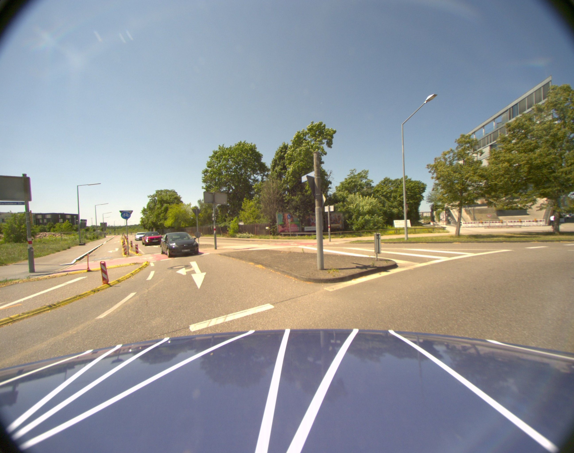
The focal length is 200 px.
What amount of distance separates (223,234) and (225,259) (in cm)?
2604

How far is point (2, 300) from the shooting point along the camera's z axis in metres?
5.73

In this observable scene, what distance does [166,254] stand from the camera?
465 inches

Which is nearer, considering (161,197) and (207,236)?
(207,236)

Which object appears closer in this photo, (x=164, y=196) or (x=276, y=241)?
(x=276, y=241)

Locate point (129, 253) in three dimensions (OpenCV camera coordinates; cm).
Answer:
(-1248, 198, 1591)

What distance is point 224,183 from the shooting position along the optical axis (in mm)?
44158

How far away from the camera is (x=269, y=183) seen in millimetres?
27505

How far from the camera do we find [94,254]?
17.0 m

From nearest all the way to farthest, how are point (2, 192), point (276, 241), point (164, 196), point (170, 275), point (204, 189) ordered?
1. point (170, 275)
2. point (2, 192)
3. point (276, 241)
4. point (204, 189)
5. point (164, 196)

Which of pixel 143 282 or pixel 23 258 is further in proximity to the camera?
pixel 23 258

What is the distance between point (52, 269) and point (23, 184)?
4.58 meters

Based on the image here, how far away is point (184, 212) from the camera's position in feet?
170

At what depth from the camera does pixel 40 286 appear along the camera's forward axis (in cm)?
715

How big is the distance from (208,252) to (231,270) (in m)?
6.98

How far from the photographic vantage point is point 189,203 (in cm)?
5544

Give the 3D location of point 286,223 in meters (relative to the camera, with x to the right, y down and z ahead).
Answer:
(-0.21, -0.77, 27.31)

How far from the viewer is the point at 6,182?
8871 millimetres

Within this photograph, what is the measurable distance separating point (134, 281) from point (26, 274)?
7.63m

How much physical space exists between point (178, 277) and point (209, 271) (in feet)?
3.66

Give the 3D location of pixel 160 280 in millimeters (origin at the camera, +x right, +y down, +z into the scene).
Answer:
(-4507, 1811, 7115)

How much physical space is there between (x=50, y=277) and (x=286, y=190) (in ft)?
81.8

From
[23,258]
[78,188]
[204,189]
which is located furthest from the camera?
[204,189]
